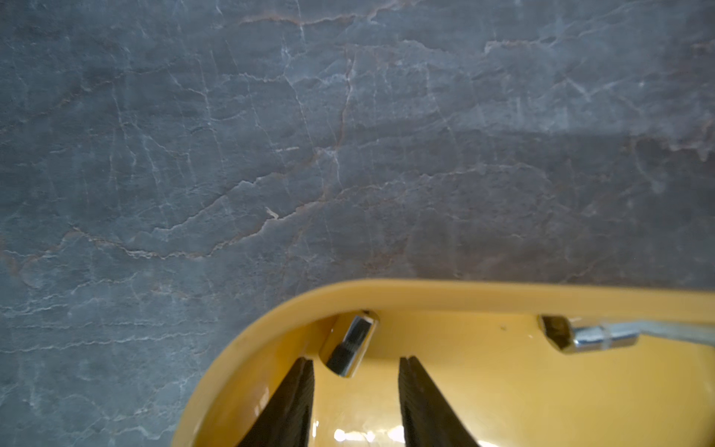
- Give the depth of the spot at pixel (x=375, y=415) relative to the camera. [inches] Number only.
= 4.5
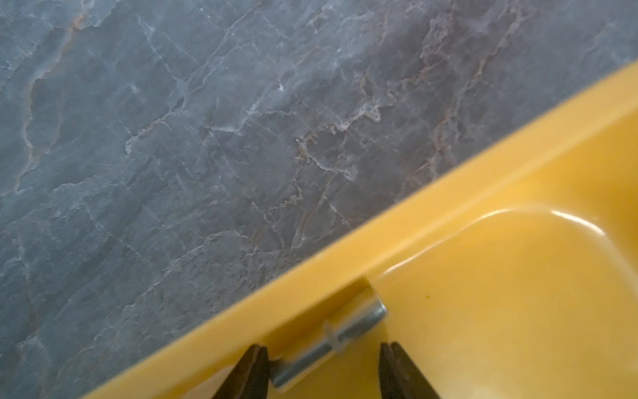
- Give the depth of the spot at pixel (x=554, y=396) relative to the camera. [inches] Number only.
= 3.5
